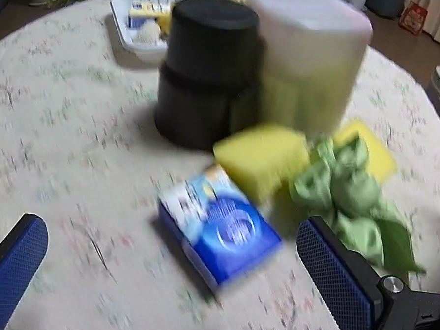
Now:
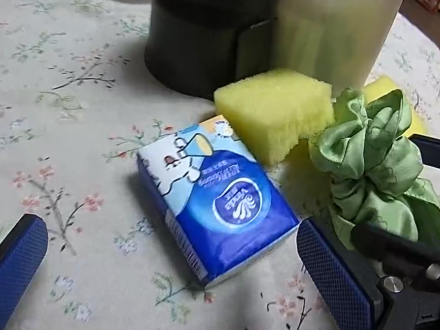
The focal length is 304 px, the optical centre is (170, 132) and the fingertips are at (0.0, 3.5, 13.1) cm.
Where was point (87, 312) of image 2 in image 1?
[127, 321]
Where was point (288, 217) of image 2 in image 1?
[276, 240]
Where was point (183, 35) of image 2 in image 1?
[185, 104]
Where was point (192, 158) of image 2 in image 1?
[200, 201]
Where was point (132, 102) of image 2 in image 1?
[148, 159]
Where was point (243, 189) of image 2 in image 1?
[240, 222]
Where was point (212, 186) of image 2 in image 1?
[217, 220]
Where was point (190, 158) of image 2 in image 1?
[199, 201]
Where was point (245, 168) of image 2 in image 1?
[240, 206]
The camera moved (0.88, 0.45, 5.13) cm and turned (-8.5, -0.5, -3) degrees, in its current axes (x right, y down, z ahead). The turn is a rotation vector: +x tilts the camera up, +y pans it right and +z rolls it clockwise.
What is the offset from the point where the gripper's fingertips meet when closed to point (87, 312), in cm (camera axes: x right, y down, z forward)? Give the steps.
Match in image 1: (127, 321)
Lens distortion: too large to triangulate
Estimated depth ~ 11.9 cm
Right of the camera ~ -3.8 cm
Down from the camera ~ 8.3 cm
Offset = (right, down, depth) - fingertips = (-3.8, 8.3, 11.9) - (0.0, 3.5, 13.1) = (-3.8, 4.8, -1.2) cm
Between the fingers? no
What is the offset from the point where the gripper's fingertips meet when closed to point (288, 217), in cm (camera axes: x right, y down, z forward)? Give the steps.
Match in image 1: (276, 240)
Lens distortion: too large to triangulate
Estimated depth ~ 13.0 cm
Right of the camera ~ 5.5 cm
Down from the camera ~ 4.0 cm
Offset = (right, down, depth) - fingertips = (5.5, 4.0, 13.0) - (0.0, 3.5, 13.1) = (5.5, 0.5, -0.1) cm
Between the fingers? no
